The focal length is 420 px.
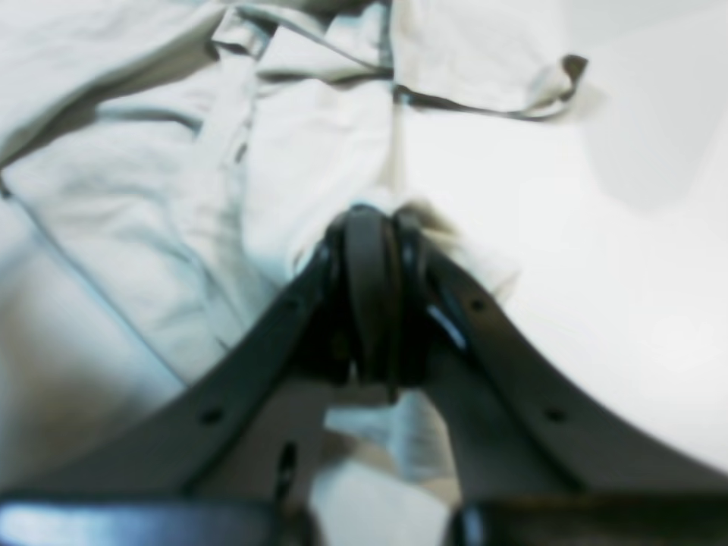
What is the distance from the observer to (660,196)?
27.9cm

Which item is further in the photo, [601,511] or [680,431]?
[680,431]

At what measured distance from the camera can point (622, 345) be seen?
25.1 cm

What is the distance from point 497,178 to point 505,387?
0.261 m

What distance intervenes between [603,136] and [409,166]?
0.482 feet

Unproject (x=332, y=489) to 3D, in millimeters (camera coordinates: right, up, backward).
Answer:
(-18, -125, -241)

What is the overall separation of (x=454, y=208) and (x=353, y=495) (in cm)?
19.4

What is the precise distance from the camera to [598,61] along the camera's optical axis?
0.324 m

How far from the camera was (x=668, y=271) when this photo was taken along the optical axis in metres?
0.260

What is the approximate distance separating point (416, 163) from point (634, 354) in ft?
0.630

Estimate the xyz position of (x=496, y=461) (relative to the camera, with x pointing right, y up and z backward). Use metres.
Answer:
(0.021, -0.030, -0.065)

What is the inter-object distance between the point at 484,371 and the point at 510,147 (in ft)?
0.904

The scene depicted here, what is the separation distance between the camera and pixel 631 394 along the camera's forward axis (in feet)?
0.793

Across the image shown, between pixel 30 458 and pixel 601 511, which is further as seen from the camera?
pixel 30 458

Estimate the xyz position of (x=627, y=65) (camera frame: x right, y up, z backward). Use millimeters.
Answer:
(211, 167, -320)

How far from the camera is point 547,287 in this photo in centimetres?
26.8

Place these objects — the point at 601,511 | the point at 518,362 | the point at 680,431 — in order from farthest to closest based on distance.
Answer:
1. the point at 680,431
2. the point at 518,362
3. the point at 601,511

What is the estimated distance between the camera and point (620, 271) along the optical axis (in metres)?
0.265

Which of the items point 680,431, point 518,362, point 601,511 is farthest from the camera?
point 680,431

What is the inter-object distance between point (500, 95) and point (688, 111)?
0.492 feet

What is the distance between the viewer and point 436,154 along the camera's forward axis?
11.95 inches

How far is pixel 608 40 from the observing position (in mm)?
330

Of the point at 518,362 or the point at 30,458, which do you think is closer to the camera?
the point at 518,362
